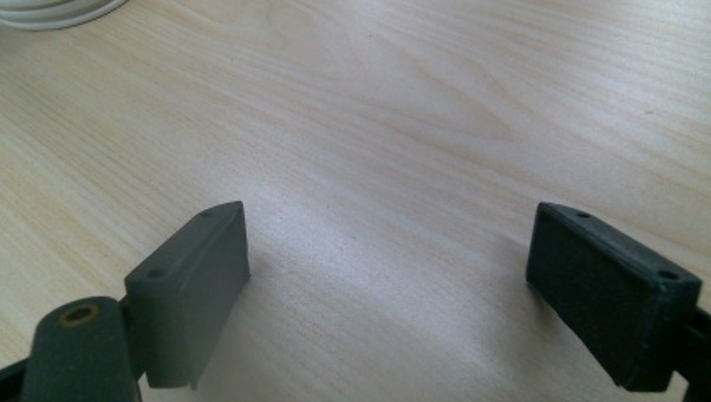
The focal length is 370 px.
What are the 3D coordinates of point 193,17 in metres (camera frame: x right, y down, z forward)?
(-0.071, -0.081, 0.159)

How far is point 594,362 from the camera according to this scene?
93mm

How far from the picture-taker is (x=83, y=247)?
10.8cm

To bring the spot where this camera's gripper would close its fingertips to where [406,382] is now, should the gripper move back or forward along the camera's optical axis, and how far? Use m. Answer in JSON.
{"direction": "back", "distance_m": 0.022}

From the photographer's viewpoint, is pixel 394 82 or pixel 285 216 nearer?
pixel 285 216

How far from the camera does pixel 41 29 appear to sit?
15.4cm

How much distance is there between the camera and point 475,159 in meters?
0.123

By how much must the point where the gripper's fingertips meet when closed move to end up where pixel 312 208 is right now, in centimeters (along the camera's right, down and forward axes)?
(-2.2, -0.4, 0.2)

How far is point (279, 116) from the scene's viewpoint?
0.434 feet

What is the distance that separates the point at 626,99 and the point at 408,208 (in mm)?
97

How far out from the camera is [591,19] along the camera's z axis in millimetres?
158

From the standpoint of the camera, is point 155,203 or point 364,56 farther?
point 364,56

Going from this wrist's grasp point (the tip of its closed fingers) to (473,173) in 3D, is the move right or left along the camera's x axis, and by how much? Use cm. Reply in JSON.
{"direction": "right", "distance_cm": 3.0}

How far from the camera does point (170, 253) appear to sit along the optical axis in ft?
0.221

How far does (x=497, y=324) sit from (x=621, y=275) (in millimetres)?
39

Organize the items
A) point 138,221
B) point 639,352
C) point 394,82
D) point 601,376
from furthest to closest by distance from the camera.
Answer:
point 394,82
point 138,221
point 601,376
point 639,352

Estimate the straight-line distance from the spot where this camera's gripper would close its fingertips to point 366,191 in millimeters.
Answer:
12

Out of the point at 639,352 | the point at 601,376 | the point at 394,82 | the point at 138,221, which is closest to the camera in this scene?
the point at 639,352

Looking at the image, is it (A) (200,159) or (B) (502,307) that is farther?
(A) (200,159)

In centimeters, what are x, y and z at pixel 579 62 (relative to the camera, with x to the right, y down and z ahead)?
(9.0, -5.5, 14.5)

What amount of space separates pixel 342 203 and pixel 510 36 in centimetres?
10.6

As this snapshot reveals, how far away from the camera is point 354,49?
0.149m

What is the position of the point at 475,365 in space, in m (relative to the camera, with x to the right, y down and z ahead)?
(0.031, 0.042, 0.093)

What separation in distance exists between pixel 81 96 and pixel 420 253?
13.8cm

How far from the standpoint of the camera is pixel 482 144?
0.413 ft

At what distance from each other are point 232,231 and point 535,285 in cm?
8.1

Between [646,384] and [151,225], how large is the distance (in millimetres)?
126
